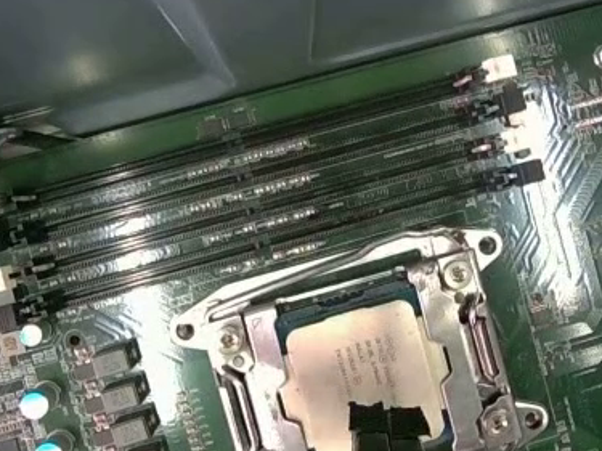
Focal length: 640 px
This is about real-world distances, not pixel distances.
Compute the norm of the vector from the spot at (x=554, y=109) to the spot at (x=101, y=302). Round it. Approx. 15cm
Compute the norm of the vector from the spot at (x=525, y=124) to the spot at (x=564, y=223). Round it. Approx. 4cm
Compute the norm of the vector from the spot at (x=520, y=384) to the spot at (x=597, y=255). Round it. Approx. 5cm
Range to the spot at (x=597, y=255)? Round it. Approx. 19cm
depth from camera for the spot at (x=564, y=223)
Round it. Approx. 19cm
Depth of the spot at (x=406, y=32) from the viewer? Round it. Approx. 17cm
Could you estimate how far the spot at (x=554, y=109) is from the camera? Round it. Approx. 19cm
